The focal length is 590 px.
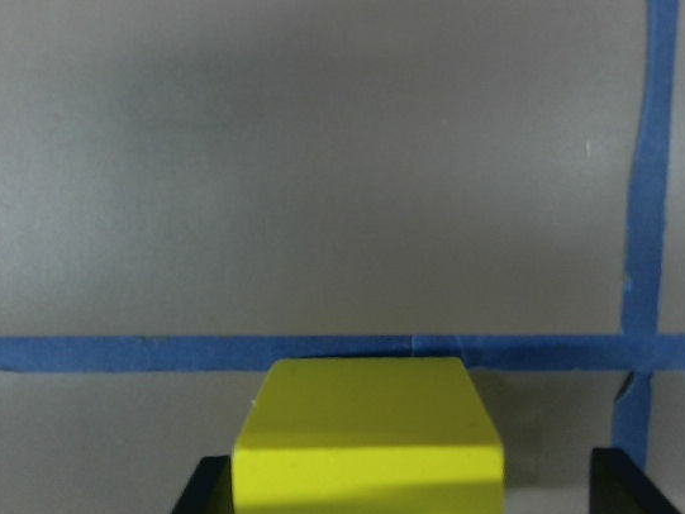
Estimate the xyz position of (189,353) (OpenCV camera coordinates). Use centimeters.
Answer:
(-4.1, 2.6, 15.9)

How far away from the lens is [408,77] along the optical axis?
14.6cm

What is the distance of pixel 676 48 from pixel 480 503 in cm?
11.8

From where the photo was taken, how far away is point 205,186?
152mm

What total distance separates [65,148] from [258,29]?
5.8 cm

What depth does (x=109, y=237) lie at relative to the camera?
0.155 meters

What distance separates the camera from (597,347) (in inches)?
6.08

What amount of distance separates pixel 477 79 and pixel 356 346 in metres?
0.076

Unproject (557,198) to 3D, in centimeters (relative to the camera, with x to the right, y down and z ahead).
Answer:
(5.5, -1.5, 14.9)

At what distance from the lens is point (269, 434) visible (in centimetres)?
11.4

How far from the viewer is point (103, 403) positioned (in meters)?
0.161

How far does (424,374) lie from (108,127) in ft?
0.331

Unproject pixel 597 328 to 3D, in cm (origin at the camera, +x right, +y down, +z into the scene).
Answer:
(6.7, 1.9, 15.4)

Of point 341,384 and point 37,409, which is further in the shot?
point 37,409

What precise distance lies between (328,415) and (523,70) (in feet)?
0.314

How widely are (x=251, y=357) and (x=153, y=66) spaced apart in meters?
0.079

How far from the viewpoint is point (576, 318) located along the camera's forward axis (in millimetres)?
153

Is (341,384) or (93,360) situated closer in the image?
(341,384)

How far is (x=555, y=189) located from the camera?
14.9 cm

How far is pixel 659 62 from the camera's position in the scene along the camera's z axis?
143 mm
